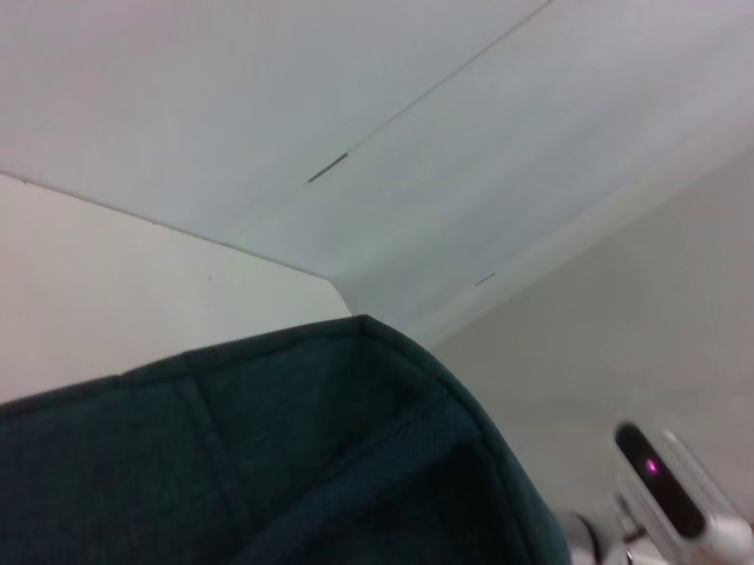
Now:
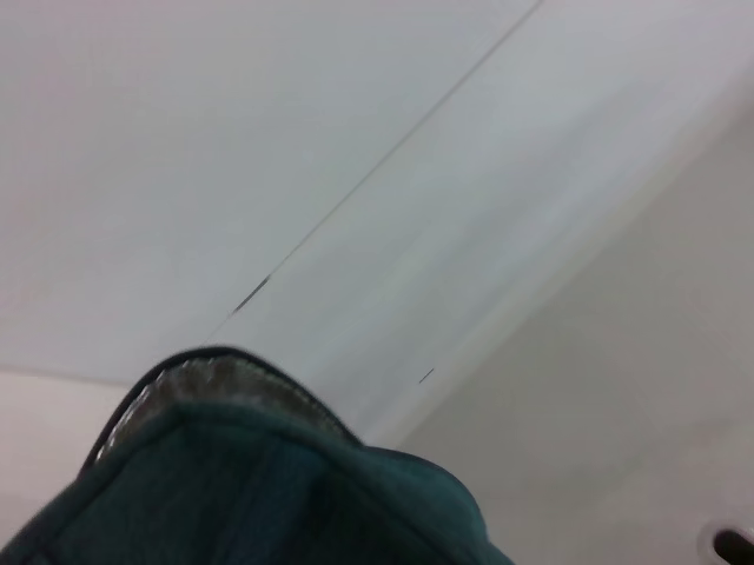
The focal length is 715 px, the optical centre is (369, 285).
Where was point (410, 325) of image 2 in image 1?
[480, 226]
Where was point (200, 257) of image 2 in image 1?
[283, 118]
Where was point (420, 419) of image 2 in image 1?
[468, 320]
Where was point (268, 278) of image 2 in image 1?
[347, 152]
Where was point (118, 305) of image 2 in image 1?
[194, 153]
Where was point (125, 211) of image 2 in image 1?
[215, 55]
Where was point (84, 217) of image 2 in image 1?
[172, 54]
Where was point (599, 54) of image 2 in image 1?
out of view
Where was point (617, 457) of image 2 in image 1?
[659, 395]
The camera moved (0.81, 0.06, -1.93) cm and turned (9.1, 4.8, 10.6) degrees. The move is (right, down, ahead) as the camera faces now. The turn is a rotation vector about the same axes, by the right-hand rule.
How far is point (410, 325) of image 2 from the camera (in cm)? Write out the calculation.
In image 1: (480, 226)
Lens distortion: small
With the camera's turn undone = (480, 226) rotated by (-9.1, -4.8, -10.6) degrees = (417, 326)
Parallax in x = 417 - 410 = 7 px, too small to triangulate
Depth by eye ≈ 103.9 cm
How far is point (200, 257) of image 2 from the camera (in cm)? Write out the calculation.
In image 1: (283, 118)
Lens distortion: small
With the camera's turn undone = (283, 118) rotated by (-9.1, -4.8, -10.6) degrees = (205, 256)
Parallax in x = 205 - 200 = 5 px, too small to triangulate
Depth by eye ≈ 55.4 cm
